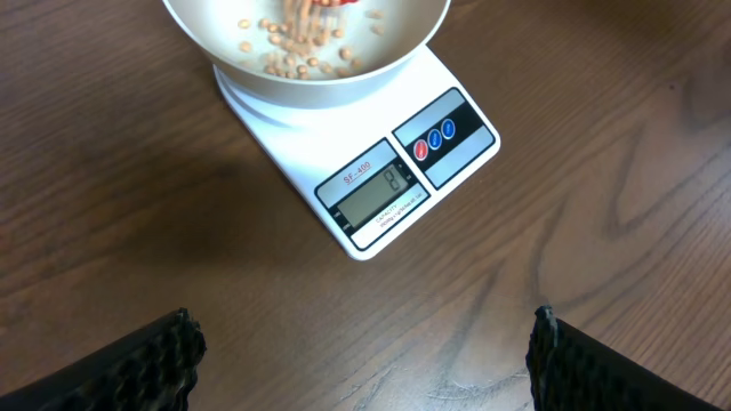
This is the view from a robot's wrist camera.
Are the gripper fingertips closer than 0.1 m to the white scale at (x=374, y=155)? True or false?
False
